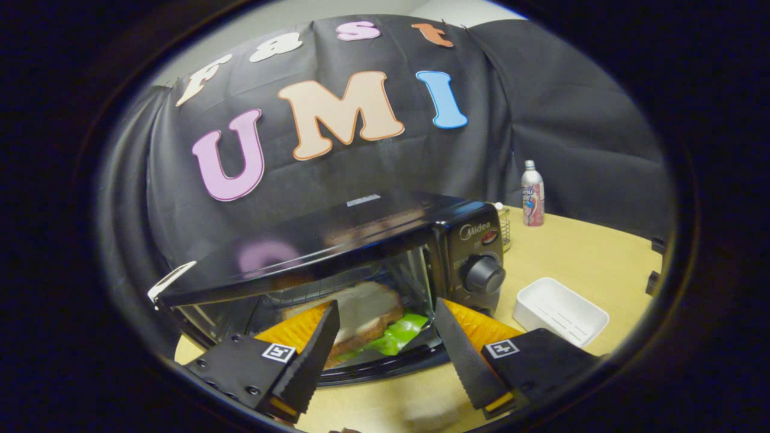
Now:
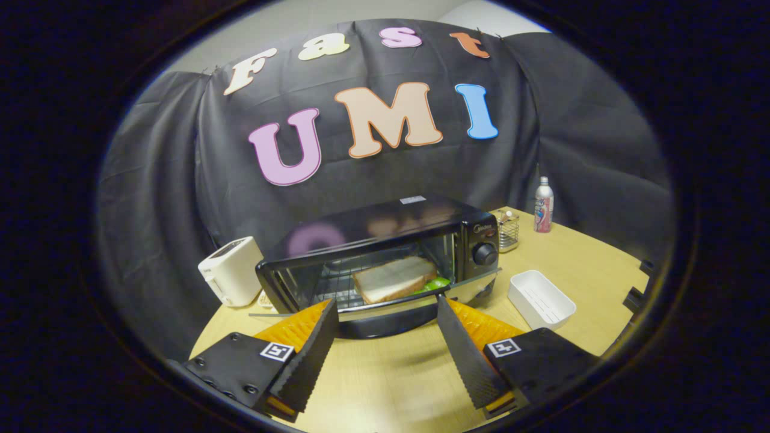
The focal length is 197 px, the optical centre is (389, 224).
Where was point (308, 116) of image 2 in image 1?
[250, 118]
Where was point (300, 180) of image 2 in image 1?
[244, 193]
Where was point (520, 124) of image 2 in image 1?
[491, 112]
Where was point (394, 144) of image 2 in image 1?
[347, 140]
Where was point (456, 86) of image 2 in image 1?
[417, 74]
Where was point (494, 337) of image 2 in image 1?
on the gripper
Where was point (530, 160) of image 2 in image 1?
[506, 149]
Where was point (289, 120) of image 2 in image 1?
[230, 125]
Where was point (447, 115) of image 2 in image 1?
[408, 104]
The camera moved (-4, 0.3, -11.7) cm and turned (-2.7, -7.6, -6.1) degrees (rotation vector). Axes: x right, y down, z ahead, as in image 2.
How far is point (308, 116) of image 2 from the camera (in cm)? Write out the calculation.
Same point in image 1: (250, 118)
Lens distortion: too large to triangulate
Depth ≈ 54.7 cm
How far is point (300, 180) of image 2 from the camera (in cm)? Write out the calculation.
Same point in image 1: (244, 193)
Lens distortion: too large to triangulate
Depth ≈ 62.7 cm
